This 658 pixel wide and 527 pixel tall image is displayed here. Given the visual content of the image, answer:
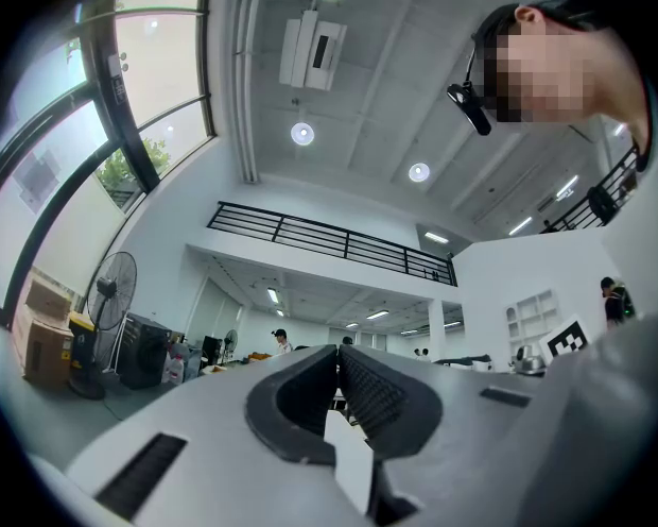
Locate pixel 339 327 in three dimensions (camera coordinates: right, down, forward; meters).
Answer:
(0.456, 2.988, 7.096)

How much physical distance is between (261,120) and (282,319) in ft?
24.406

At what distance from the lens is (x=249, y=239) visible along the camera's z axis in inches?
114.26

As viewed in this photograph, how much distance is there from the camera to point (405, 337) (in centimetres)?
683.1

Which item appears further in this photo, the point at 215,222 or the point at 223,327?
the point at 223,327

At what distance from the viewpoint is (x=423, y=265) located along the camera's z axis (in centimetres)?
377.3

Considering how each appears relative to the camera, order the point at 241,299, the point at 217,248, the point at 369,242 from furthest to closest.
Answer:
the point at 241,299 > the point at 369,242 > the point at 217,248

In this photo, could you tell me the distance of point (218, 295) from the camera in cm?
430.4

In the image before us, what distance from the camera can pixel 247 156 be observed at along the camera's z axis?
3309 millimetres

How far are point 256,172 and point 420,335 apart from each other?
28.293 ft

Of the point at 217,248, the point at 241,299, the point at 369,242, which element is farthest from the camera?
the point at 241,299

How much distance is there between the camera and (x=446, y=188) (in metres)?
4.456

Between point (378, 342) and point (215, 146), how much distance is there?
8.864 metres

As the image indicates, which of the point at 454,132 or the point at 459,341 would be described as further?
the point at 459,341

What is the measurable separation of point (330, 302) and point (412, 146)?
5223 millimetres

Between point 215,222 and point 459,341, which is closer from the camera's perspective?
point 215,222

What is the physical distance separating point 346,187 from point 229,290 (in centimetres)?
489.6

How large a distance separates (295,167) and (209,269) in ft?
11.986

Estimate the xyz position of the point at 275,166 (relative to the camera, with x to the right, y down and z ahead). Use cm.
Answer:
(-156.1, -280.0, 407.5)

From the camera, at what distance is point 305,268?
112.08 inches

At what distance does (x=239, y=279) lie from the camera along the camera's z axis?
450.8 centimetres

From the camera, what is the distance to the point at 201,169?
2.352 m

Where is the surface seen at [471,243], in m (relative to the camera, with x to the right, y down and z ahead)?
(5.109, -0.701, 4.528)
